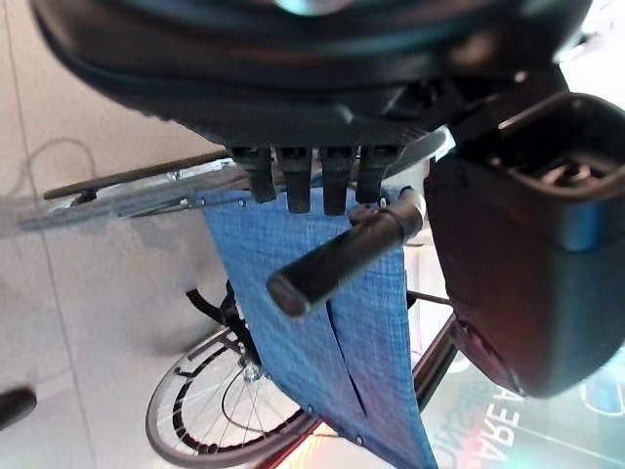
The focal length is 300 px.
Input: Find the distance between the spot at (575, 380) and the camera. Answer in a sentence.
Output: The spot at (575, 380) has a depth from the camera of 77 mm.
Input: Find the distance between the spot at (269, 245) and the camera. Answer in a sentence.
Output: The spot at (269, 245) has a depth from the camera of 434 mm.
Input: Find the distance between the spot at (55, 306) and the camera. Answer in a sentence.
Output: The spot at (55, 306) has a depth from the camera of 643 mm.
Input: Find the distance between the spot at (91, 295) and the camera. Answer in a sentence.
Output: The spot at (91, 295) has a depth from the camera of 692 mm.
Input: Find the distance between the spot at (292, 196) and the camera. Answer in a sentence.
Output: The spot at (292, 196) has a depth from the camera of 142 mm.
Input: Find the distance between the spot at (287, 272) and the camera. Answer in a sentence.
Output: The spot at (287, 272) has a depth from the camera of 151 mm.
